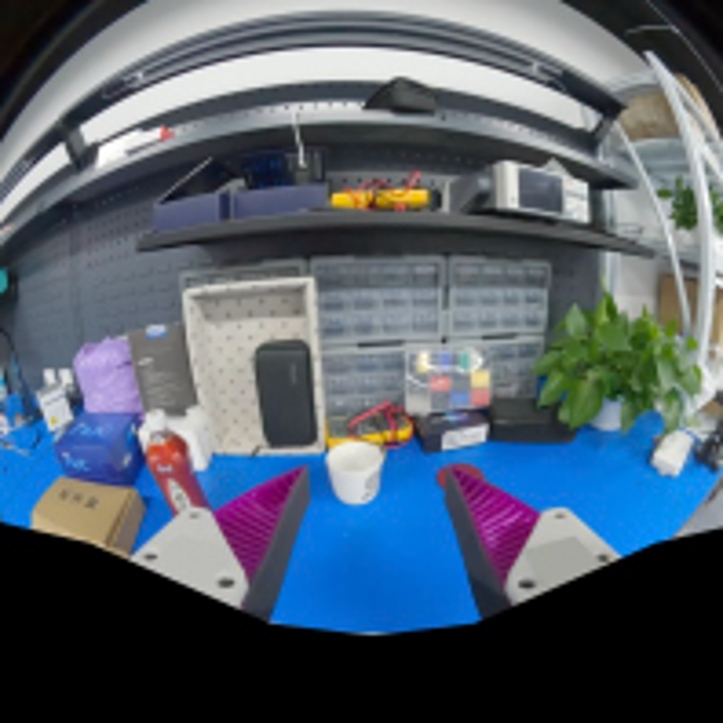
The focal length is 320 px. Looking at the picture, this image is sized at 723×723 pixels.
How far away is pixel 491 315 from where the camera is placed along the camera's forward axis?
26.99 inches

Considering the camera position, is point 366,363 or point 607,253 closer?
point 366,363

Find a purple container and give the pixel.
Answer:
(107,377)

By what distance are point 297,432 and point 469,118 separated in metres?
0.889

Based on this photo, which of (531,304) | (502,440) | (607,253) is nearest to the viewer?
(502,440)

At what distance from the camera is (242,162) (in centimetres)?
54.7

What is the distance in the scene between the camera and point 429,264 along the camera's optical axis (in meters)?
0.636

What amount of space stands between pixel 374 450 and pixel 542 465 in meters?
0.343

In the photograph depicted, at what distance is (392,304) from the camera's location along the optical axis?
2.156 feet

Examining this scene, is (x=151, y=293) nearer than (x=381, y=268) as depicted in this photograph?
No

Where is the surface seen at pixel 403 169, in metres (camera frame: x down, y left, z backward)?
(-0.484, -0.103, -0.699)

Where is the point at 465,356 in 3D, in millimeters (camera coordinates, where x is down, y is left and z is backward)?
(-10, -224, -663)

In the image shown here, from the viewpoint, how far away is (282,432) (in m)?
0.627

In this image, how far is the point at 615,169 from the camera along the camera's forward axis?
54.2 centimetres

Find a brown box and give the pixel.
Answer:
[89,513]

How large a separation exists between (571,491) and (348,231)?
29.76 inches

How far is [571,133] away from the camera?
24.97 inches

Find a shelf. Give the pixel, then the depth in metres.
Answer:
(385,217), 0.460 metres

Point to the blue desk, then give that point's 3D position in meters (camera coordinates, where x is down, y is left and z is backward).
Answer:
[374, 567], at (0.283, -0.014, -0.369)

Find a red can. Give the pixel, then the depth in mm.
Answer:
[173,461], 334 mm

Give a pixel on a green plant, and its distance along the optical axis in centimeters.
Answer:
[622,363], 50.4 centimeters

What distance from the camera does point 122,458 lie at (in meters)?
0.477

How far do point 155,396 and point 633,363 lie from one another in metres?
1.029
